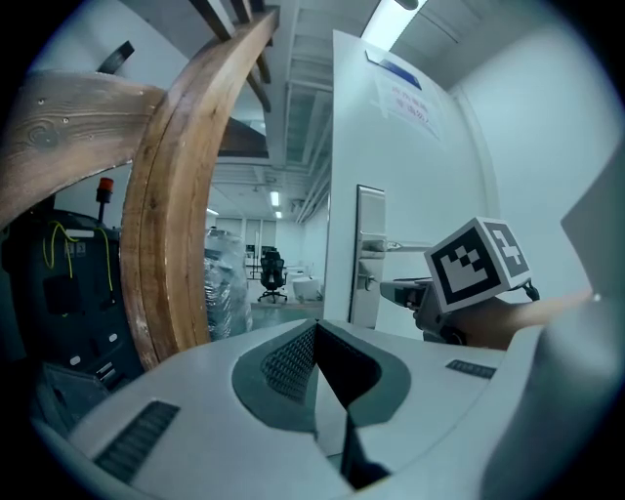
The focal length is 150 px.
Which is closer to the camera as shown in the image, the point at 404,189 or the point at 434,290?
the point at 434,290

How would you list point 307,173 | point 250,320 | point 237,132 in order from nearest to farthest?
1. point 237,132
2. point 250,320
3. point 307,173

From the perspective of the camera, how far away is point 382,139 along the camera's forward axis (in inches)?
11.78

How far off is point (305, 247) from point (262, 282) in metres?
1.292

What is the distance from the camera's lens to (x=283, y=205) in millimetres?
3585

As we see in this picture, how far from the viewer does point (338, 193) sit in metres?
0.277

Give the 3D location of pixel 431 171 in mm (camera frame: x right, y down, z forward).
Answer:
(352, -235, 344)

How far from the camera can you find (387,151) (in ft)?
0.994

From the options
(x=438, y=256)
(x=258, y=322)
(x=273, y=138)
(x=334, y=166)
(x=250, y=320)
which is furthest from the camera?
(x=258, y=322)

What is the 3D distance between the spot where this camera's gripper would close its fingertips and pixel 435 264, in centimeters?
11.9

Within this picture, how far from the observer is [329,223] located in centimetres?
27.6

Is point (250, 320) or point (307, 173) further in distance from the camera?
point (307, 173)

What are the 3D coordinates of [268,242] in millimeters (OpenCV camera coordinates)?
(-1149, -164, 3584)

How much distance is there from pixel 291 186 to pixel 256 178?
2.541 feet

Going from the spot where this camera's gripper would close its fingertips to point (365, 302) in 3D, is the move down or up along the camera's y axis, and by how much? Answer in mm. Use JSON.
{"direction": "down", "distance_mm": 59}

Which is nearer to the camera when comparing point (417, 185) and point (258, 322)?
point (417, 185)

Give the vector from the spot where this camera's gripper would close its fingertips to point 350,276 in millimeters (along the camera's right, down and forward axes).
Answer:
(64, 2, 179)

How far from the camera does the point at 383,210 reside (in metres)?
0.296

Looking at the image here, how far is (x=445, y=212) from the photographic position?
1.185 feet

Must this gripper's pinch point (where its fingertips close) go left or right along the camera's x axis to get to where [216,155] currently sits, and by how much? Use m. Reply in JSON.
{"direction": "left", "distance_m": 0.277}

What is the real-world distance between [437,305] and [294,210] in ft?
11.765

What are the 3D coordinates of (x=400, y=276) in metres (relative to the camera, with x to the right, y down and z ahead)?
(0.208, 0.067, 0.322)

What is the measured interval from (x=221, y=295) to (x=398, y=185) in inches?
36.02

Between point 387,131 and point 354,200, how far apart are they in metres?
0.240

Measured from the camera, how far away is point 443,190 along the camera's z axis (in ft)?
1.180

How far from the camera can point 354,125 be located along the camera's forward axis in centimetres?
28.1

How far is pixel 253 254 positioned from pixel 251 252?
0.071 metres
